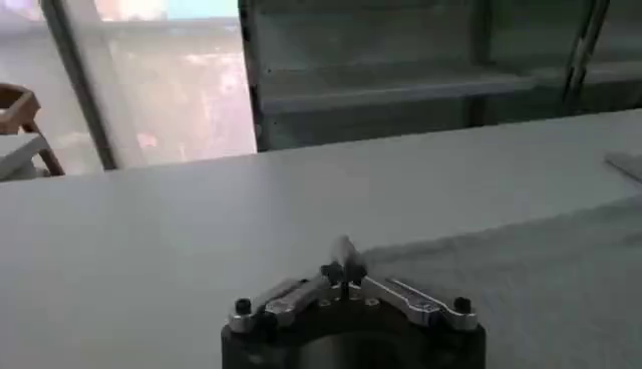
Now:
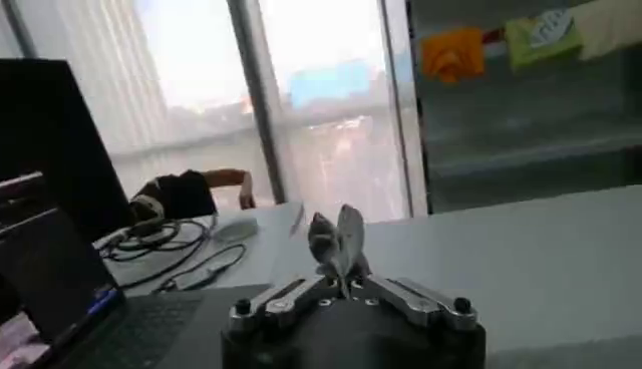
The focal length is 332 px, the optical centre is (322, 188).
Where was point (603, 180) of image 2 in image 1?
[444, 129]
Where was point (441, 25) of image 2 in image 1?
out of view
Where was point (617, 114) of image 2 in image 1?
[461, 63]
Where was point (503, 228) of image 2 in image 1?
[288, 181]
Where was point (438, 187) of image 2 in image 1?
[290, 126]
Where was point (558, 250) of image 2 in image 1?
[343, 219]
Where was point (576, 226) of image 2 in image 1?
[380, 180]
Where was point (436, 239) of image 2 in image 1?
[185, 198]
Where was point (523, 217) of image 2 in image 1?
[323, 165]
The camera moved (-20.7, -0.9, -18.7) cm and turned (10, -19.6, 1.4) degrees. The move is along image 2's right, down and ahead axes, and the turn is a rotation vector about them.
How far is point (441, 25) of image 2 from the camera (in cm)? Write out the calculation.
Match in image 1: out of view, so can't triangulate
Estimated depth ~ 137.6 cm
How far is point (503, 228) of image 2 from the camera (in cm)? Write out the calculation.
Match in image 1: (288, 181)
Lens distortion: small
Corrected for the turn = (288, 181) rotated by (-10, 19.6, -1.4) degrees = (404, 240)
Shift in x = 404 - 503 = -99 px
Pixels from centre = 404 - 322 = 82 px
Depth = (focal length * move right - pixels from centre * move ahead) / shift = (332 * (-20.7) - 82 * (-18.7)) / (-99) = (-6872.4 - (-1533.4)) / (-99) = -5339 / (-99) = 53.9 cm
